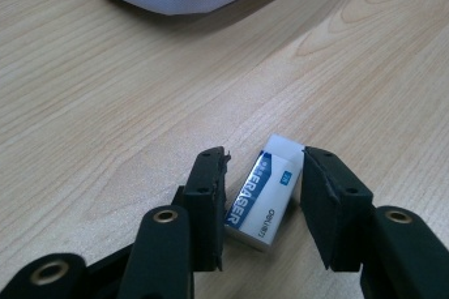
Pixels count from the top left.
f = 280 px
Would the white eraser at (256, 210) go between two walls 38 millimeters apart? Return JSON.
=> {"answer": true}
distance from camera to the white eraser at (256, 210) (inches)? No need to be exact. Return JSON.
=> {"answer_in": 4}
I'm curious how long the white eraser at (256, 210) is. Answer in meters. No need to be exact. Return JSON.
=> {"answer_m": 0.04}
